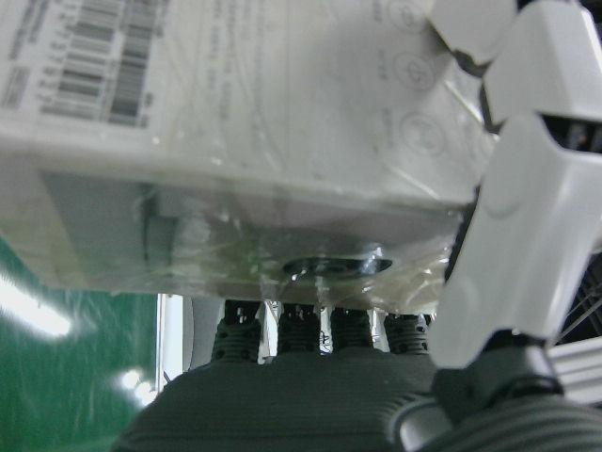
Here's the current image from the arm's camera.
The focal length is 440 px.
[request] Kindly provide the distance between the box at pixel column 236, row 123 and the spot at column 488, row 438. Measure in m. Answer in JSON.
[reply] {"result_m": 0.071}
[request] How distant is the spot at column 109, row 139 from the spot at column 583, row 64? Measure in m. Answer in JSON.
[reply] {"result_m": 0.086}
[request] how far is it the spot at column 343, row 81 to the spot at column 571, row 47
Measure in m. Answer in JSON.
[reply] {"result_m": 0.042}
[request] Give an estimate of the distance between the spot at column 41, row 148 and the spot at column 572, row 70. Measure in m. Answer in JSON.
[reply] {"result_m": 0.093}
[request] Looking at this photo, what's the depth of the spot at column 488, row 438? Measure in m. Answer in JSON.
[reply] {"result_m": 0.069}
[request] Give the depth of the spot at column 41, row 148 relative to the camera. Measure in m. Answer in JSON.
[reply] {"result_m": 0.078}
